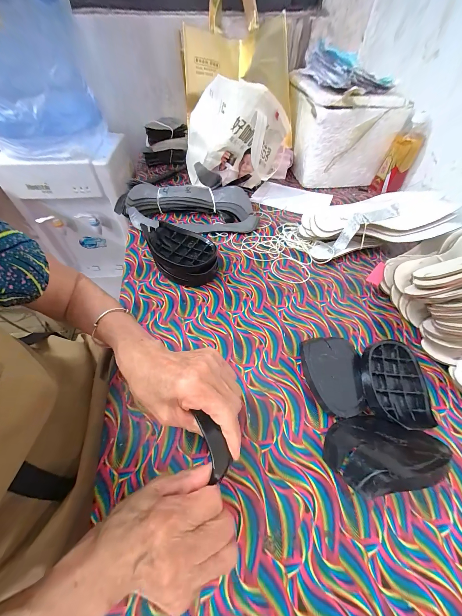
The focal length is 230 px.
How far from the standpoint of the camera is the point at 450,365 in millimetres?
335

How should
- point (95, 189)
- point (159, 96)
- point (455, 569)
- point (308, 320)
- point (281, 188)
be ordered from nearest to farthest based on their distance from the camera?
1. point (455, 569)
2. point (308, 320)
3. point (95, 189)
4. point (281, 188)
5. point (159, 96)

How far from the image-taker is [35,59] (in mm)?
456

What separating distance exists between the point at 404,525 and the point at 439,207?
56.2 centimetres

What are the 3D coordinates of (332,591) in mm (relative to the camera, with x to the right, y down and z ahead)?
(93, 259, 209)

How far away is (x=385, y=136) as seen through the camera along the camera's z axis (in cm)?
63.0

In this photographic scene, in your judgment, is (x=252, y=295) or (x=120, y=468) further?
(x=252, y=295)

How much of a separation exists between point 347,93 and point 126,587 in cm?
93.7

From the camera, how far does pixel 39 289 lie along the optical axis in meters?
0.286

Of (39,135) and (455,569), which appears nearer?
(455,569)

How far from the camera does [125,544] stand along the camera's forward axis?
173 millimetres

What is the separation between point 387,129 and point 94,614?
39.19 inches

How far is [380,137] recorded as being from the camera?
2.066 ft

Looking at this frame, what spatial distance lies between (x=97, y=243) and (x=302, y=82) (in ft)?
2.731

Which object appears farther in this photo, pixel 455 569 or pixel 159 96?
pixel 159 96

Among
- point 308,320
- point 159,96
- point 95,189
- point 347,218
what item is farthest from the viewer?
point 159,96

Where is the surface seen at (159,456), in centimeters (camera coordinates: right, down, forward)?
(-8.3, 17.3, 26.7)

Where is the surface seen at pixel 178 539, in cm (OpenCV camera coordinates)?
(-3.8, 16.8, 16.6)

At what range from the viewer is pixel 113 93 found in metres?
0.835

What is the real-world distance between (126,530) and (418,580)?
0.895 ft

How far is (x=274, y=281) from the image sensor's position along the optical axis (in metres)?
0.451

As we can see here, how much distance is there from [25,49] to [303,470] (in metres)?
0.861

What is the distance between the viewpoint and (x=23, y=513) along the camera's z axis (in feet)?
0.878
